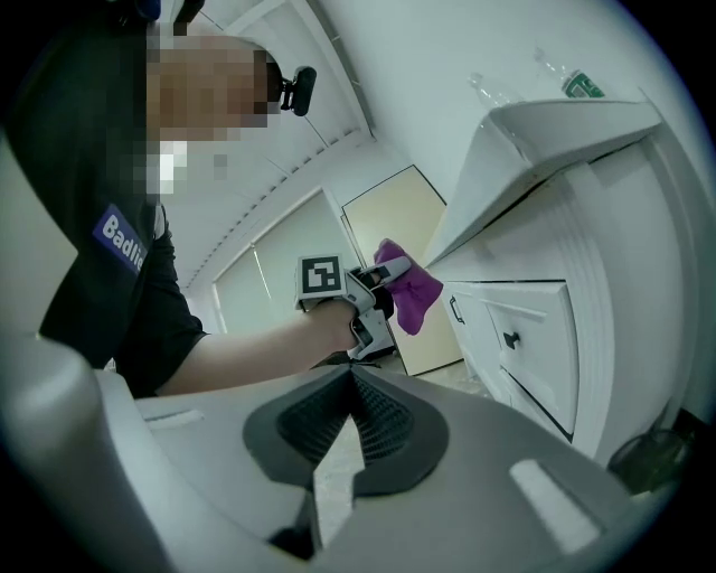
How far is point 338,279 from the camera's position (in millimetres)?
224

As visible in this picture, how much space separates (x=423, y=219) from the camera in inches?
55.72

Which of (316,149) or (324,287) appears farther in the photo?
(316,149)

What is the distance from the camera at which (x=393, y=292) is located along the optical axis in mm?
296

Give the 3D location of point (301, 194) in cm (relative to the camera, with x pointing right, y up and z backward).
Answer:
(-86.1, 138.1, -238.9)

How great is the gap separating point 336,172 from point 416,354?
8.215 ft

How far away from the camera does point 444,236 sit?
27.9cm

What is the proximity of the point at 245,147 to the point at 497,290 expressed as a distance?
261.3cm

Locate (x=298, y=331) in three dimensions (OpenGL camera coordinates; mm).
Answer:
(-76, -63, -207)

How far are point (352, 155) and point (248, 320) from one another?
11.484 ft

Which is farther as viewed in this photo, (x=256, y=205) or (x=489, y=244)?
(x=256, y=205)

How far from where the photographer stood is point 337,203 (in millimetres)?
2215

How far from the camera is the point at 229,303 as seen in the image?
10.617 ft

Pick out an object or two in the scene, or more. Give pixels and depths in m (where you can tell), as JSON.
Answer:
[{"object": "drawer fronts", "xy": [537, 347]}, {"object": "cloth", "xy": [410, 294], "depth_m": 0.291}]

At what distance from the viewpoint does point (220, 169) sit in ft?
5.159

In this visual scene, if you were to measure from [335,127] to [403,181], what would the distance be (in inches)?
52.67

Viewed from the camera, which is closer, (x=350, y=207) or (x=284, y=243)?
(x=350, y=207)

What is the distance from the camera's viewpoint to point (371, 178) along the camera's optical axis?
80.72 inches
